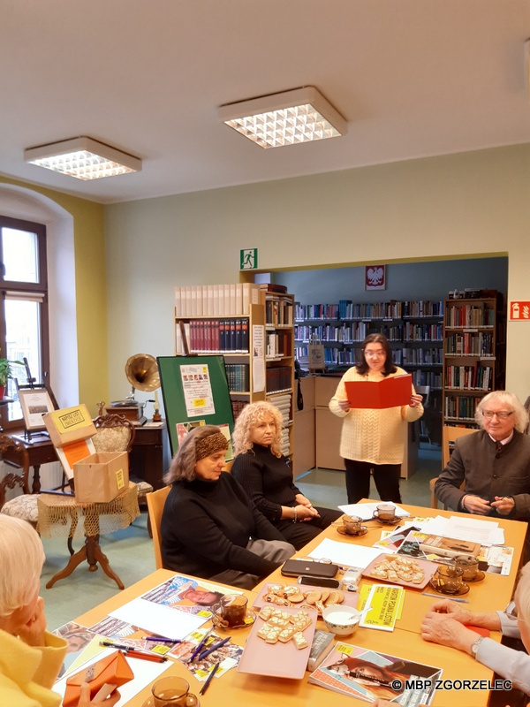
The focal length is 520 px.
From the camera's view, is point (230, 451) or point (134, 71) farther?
point (230, 451)

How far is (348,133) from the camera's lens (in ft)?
13.0

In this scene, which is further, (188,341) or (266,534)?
(188,341)

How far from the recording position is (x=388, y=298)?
28.8ft

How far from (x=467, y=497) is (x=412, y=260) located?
2.49 metres

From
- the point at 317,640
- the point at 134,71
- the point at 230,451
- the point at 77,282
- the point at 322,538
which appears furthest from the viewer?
the point at 77,282

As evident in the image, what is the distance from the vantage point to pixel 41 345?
5805 mm

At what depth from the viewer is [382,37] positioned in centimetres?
268

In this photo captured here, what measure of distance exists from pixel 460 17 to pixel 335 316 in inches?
257

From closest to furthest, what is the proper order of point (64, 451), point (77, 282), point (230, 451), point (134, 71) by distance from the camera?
1. point (134, 71)
2. point (64, 451)
3. point (230, 451)
4. point (77, 282)

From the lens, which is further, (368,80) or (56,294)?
(56,294)

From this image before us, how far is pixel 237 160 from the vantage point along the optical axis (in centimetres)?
456

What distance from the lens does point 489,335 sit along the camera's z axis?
6414 millimetres

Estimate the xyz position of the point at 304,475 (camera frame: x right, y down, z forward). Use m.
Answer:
(0.46, 1.43, 6.13)

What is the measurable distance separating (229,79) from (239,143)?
1.04 metres

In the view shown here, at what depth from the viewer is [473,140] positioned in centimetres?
411

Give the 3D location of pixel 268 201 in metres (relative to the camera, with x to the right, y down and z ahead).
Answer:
(0.03, -1.51, 5.18)

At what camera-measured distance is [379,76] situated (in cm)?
308

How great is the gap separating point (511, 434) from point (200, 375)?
2.50 meters

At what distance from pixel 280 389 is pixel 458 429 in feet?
6.59

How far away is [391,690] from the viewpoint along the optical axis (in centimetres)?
131

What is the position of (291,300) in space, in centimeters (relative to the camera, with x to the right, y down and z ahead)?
(27, -55, 551)

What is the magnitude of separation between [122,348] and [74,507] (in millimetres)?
2831
